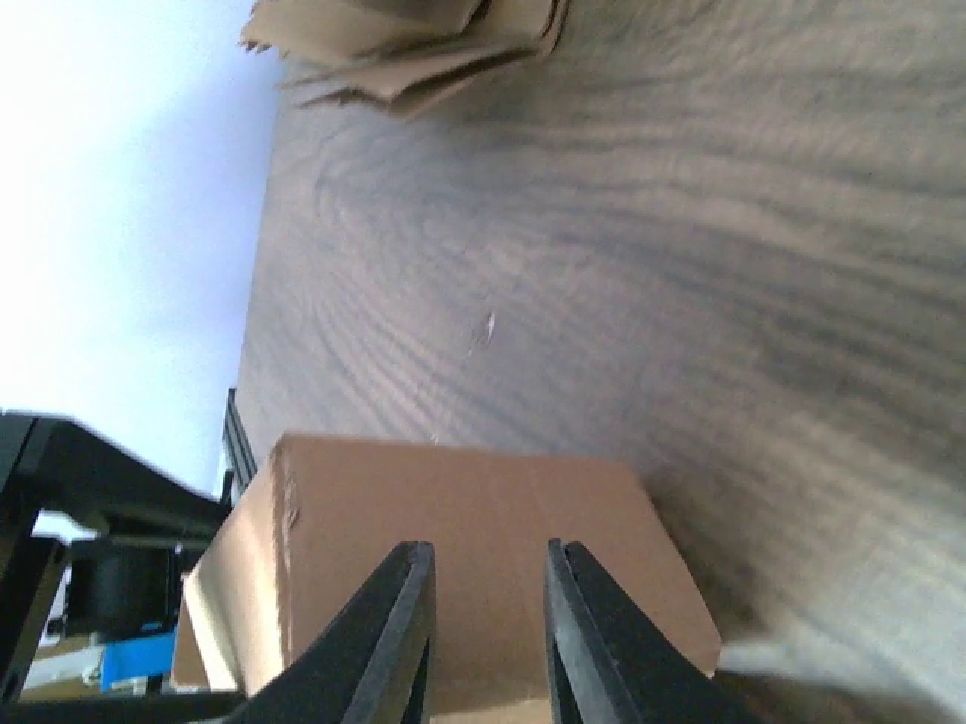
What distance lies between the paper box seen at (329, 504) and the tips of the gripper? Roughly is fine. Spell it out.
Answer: four centimetres
